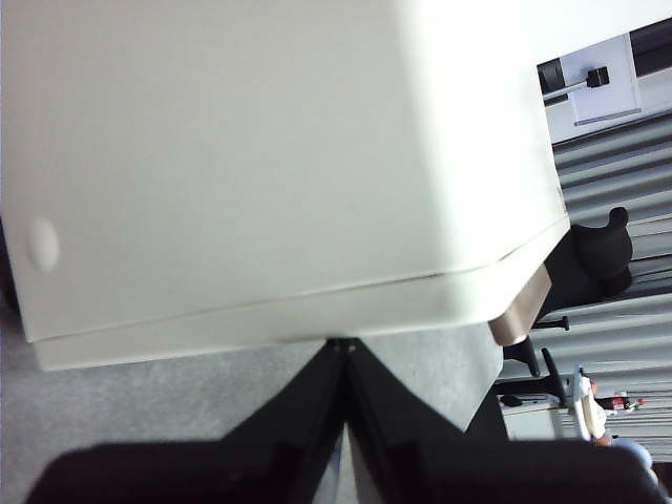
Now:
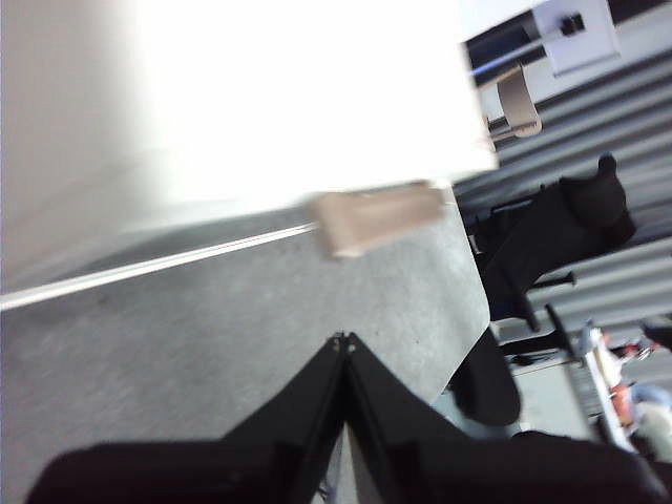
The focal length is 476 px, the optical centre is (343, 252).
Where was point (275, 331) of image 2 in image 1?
hidden
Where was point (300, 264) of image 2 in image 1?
hidden
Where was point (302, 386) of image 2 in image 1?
on the gripper
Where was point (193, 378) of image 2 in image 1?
hidden
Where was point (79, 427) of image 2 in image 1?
hidden
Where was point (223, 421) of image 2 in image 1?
hidden
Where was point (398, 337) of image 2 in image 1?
[430, 378]
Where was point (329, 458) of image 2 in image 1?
on the gripper
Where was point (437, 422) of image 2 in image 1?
on the gripper
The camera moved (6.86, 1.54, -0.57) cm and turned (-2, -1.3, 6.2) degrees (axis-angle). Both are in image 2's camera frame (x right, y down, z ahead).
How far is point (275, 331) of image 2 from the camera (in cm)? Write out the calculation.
Match in image 1: hidden, so can't triangulate
Depth ≈ 42.1 cm
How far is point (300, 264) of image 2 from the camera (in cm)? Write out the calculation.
Match in image 1: hidden, so can't triangulate
Depth ≈ 47.8 cm
